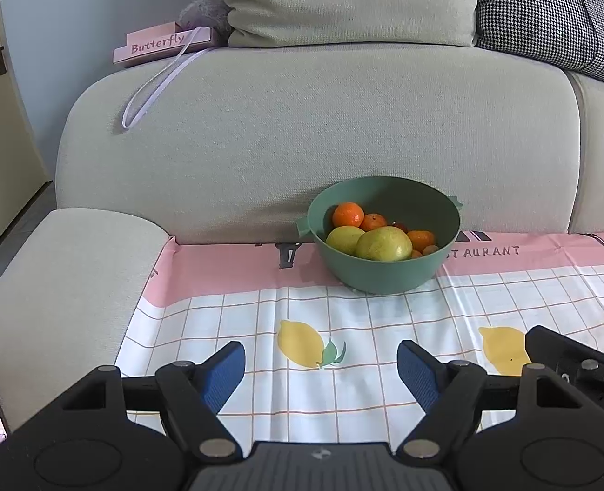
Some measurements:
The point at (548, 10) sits 40.1 cm from the camera.
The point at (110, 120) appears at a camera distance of 49.4 cm.
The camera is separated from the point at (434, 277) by 43.5 cm.
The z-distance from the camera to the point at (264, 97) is 47.9 cm.
